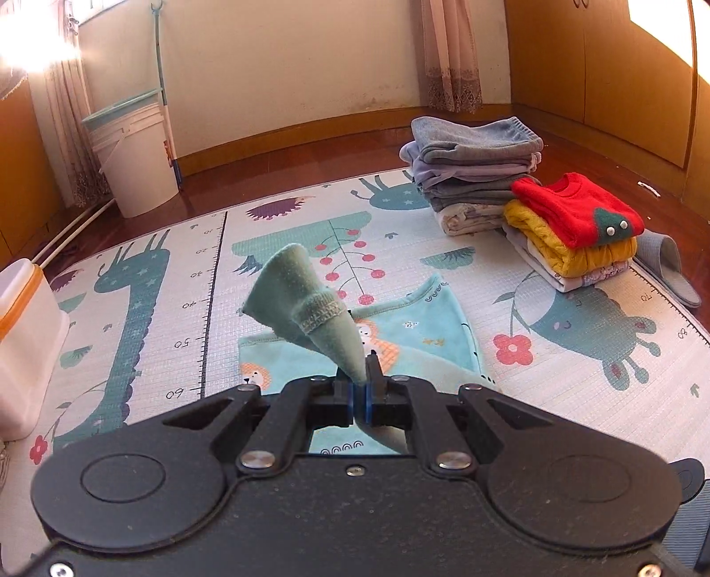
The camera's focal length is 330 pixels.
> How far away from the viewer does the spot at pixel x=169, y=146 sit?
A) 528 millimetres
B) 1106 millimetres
B
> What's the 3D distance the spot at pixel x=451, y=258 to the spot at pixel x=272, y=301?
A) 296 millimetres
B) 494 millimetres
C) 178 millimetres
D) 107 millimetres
B
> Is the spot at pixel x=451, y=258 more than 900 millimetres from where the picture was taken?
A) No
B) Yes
A
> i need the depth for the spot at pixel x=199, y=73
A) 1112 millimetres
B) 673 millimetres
A
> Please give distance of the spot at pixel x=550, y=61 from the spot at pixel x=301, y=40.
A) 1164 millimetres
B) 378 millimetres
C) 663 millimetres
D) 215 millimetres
A
